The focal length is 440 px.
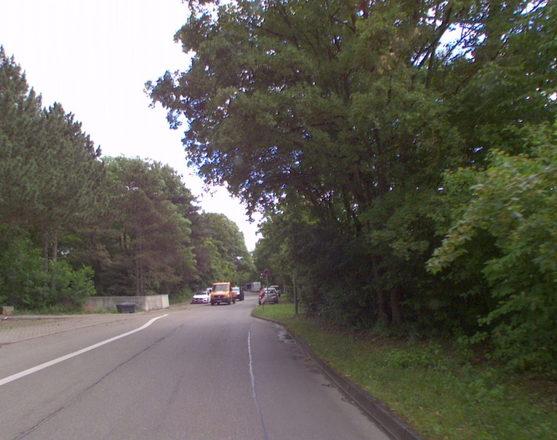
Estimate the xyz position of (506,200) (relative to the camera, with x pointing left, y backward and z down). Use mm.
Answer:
(-1523, -3354, -104)

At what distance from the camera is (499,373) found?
5868 mm

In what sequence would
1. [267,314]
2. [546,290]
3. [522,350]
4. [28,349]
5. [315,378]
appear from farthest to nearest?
[267,314] > [28,349] > [315,378] > [522,350] > [546,290]

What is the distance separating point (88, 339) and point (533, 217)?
12442mm

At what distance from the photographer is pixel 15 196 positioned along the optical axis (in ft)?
59.0

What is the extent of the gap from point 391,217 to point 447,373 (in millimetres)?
3074

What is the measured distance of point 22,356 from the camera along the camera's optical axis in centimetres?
959

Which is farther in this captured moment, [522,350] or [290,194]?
[290,194]

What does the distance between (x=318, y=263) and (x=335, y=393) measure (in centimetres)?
614

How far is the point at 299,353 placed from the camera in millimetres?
10483

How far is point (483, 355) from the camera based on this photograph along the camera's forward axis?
6.59 metres

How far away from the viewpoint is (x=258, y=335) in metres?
14.2

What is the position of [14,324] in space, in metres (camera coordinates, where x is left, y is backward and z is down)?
(12.04, -18.39, 4.62)

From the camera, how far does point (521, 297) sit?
506 cm

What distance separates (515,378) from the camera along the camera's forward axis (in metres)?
5.63

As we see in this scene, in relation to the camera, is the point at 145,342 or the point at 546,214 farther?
the point at 145,342

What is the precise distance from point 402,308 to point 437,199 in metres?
4.65

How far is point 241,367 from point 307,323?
6875 millimetres

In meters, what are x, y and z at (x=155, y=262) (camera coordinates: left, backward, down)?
(10.14, -35.03, 3.42)

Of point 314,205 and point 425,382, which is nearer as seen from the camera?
point 425,382

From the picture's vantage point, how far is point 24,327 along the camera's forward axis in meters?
17.3

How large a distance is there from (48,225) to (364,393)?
19327 millimetres

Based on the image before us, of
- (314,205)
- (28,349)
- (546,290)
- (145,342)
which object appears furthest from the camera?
(314,205)
